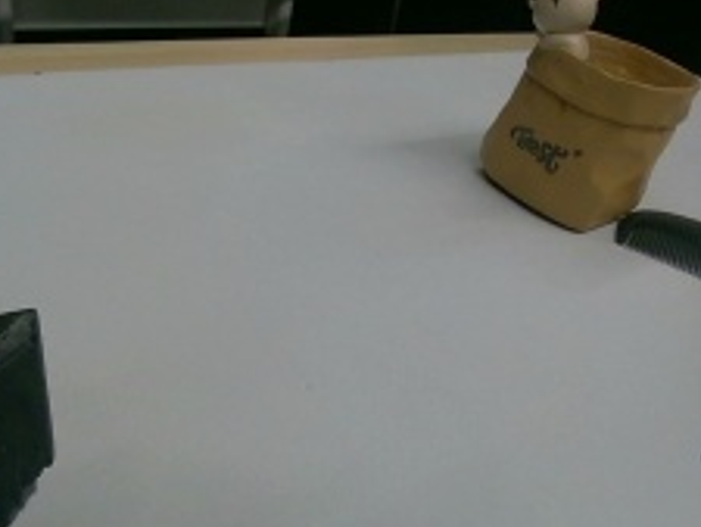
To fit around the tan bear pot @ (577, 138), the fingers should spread 7 cm.
